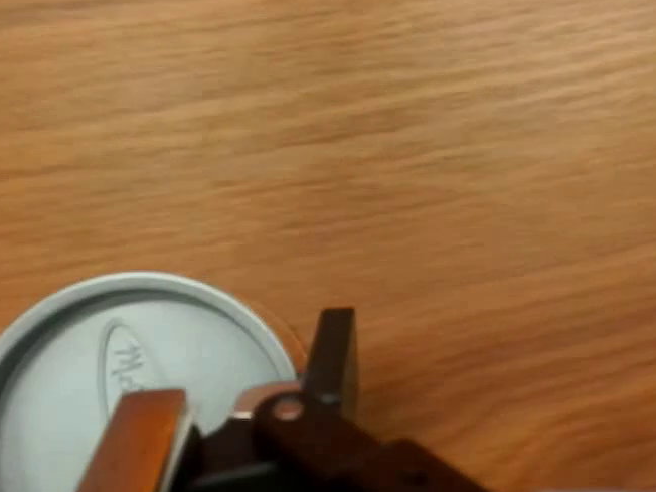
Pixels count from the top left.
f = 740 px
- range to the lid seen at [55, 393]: 192mm
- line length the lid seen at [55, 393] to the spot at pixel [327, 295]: 71mm
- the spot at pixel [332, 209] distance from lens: 205mm
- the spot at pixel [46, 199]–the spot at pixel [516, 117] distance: 130mm
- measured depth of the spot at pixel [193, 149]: 209mm
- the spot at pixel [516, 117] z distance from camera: 204mm
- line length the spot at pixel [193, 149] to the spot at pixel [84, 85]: 34mm
